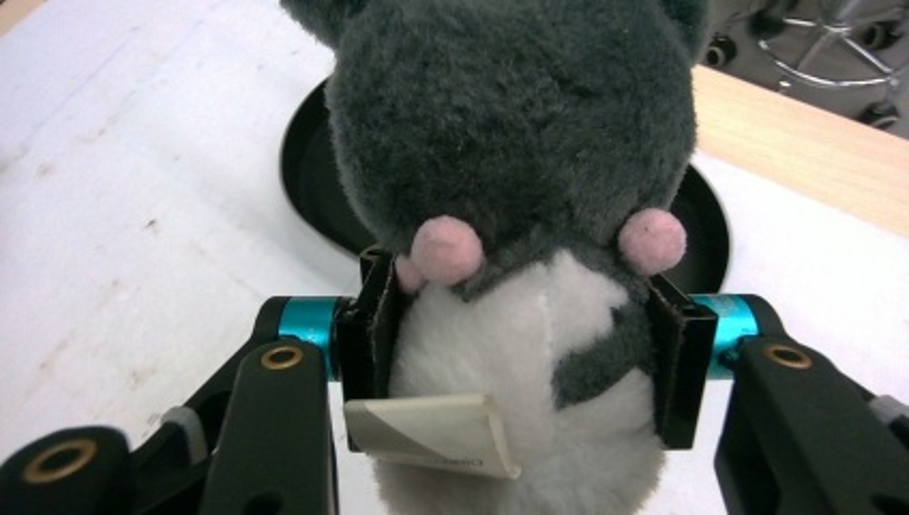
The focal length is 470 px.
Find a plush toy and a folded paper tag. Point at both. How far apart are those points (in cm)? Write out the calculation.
Plush toy: at (515, 194), depth ~ 7.2 cm
Folded paper tag: at (429, 436), depth ~ 7.2 cm
Difference across the image ~ 4.0 cm
Depth difference = 7.2 - 7.2 = 0.0 cm
Straight-line distance = sqrt(difference across the image**2 + depth difference**2) = sqrt(4.0**2 + 0.0**2) = 4.0 cm
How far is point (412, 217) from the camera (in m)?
0.077
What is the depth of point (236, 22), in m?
0.417
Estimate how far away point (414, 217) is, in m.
0.076
